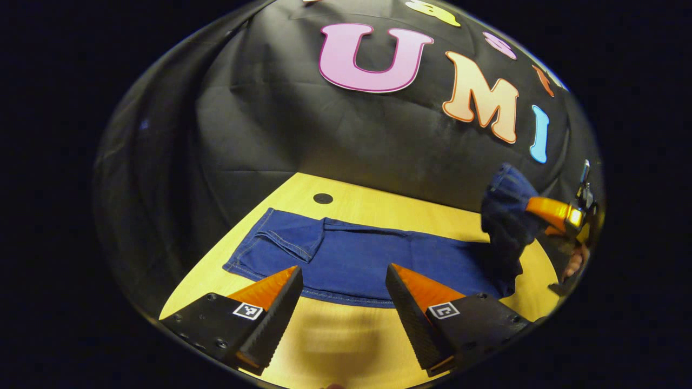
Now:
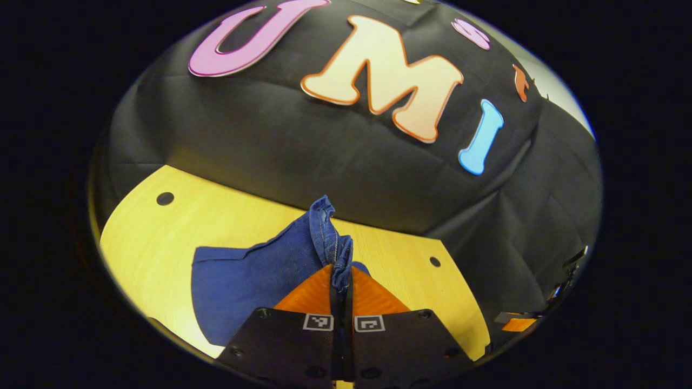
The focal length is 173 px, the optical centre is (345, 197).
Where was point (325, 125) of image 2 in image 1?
[451, 136]
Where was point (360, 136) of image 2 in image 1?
[473, 143]
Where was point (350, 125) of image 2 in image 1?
[470, 135]
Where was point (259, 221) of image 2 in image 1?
[411, 212]
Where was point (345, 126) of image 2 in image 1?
[463, 136]
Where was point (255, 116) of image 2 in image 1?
[398, 130]
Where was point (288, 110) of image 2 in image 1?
[424, 125]
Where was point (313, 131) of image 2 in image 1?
[443, 141]
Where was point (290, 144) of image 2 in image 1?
[427, 151]
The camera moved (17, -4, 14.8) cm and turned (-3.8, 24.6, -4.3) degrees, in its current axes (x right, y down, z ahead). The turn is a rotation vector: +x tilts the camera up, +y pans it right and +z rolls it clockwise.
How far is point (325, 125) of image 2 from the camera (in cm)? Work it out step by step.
Same point in image 1: (451, 136)
Lens distortion: too large to triangulate
Depth ≈ 33.9 cm
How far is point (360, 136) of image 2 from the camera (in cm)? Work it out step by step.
Same point in image 1: (473, 143)
Lens distortion: too large to triangulate
Depth ≈ 36.2 cm
